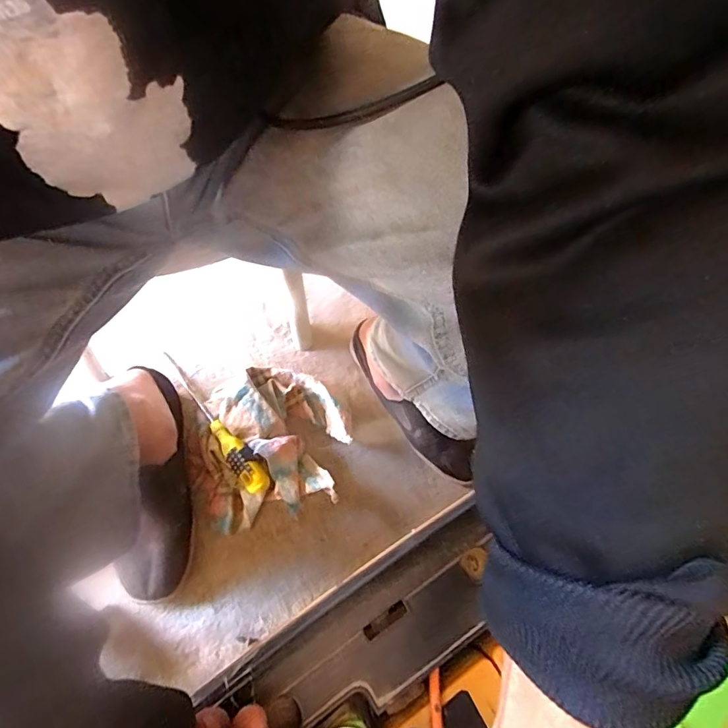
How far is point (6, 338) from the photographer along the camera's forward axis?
0.278 m

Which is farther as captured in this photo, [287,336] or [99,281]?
[287,336]

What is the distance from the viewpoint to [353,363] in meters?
0.662

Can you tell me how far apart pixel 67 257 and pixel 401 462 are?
439mm

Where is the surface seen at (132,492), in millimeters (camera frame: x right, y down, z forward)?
(-232, 129, 464)

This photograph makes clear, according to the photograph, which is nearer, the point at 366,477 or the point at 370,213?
the point at 370,213

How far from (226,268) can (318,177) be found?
17.31 inches

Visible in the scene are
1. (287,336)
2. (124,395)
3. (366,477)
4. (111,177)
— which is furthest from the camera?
(287,336)

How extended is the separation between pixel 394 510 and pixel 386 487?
30mm

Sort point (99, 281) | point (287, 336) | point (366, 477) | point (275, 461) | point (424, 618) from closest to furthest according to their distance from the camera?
point (424, 618) → point (99, 281) → point (275, 461) → point (366, 477) → point (287, 336)

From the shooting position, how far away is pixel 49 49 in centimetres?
14.2

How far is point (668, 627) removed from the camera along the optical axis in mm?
118

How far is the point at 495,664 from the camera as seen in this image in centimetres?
26.7

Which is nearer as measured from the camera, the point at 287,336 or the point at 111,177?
the point at 111,177

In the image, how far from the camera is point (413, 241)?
251 mm

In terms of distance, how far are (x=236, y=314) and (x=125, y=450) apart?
0.912 feet

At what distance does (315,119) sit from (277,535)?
45.8 cm

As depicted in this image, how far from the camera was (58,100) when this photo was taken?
0.527 ft

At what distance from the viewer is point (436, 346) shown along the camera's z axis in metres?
0.266

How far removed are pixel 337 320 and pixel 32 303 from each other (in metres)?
0.432

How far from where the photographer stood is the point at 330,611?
0.838ft

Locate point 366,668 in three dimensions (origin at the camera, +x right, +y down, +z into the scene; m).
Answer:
(0.002, 0.163, 0.248)

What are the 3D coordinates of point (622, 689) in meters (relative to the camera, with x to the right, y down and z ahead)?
(0.070, 0.088, 0.125)
